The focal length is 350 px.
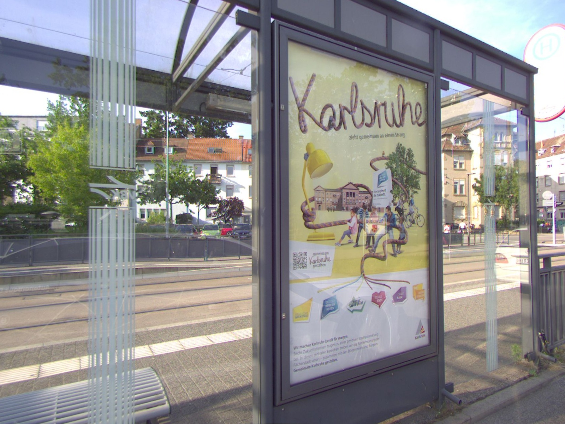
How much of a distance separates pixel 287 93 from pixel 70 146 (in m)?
0.99

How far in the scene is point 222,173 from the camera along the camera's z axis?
5.29 feet

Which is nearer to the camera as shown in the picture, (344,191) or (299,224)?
(299,224)

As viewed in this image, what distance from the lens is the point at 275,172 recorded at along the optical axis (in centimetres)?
163

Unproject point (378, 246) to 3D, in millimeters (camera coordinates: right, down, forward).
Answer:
(590, 201, 2150)

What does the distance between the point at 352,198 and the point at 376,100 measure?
2.02ft

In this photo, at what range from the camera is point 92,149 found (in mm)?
1321

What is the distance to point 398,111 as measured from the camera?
2.27 metres

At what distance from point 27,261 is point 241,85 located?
11942 mm

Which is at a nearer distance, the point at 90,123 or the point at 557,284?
the point at 90,123

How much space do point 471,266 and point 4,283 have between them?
13.5 metres

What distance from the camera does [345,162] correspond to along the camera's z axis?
2.04 meters

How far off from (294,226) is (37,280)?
9.13 meters

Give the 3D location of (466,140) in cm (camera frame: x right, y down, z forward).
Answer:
(2915, -1079, 5548)

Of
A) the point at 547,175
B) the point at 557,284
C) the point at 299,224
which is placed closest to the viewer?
the point at 299,224

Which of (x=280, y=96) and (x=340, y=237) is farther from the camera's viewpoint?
(x=340, y=237)

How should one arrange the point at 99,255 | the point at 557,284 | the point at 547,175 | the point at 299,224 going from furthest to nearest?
the point at 547,175
the point at 99,255
the point at 557,284
the point at 299,224

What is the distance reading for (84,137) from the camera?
1292mm

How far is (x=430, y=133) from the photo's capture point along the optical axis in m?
2.38

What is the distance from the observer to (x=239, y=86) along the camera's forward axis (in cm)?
167

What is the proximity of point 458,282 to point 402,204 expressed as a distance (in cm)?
523

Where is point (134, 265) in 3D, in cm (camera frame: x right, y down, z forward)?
(-420, 144, 978)

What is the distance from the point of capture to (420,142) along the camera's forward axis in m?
2.38
